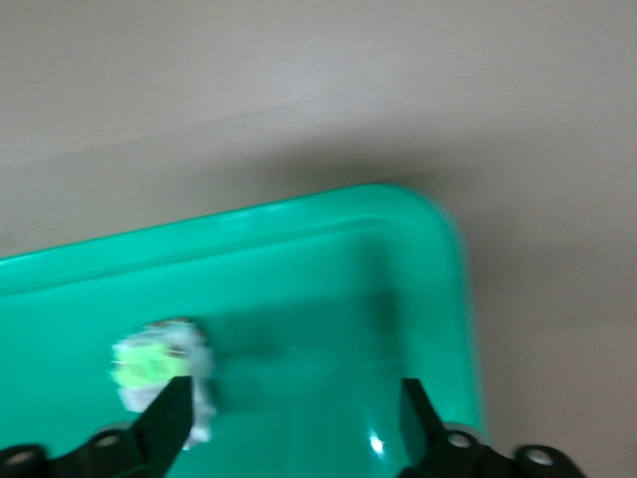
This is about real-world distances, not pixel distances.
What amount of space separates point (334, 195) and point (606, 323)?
0.16 meters

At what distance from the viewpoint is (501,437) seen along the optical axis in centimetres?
22.9

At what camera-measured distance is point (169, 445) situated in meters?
0.13

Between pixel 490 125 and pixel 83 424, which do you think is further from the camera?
pixel 83 424

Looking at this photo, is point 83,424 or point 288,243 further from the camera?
point 83,424

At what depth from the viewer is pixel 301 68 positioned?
17.2 centimetres

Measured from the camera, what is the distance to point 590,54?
0.17 meters

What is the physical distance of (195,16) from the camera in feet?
0.55

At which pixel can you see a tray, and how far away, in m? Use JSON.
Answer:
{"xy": [328, 300], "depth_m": 0.204}

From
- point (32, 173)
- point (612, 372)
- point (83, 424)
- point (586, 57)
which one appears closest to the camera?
point (586, 57)

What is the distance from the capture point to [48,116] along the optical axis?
182mm

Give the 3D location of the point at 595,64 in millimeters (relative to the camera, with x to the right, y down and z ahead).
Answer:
(119, -78, 167)

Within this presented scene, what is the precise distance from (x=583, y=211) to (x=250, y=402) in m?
0.21

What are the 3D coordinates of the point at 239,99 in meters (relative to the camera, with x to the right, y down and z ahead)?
(-0.038, -0.066, 0.177)

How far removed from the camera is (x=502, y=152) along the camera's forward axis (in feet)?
0.59

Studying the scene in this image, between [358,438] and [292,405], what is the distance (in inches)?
1.80

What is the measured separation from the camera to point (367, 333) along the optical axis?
0.687 ft

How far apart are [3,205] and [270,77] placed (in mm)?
153
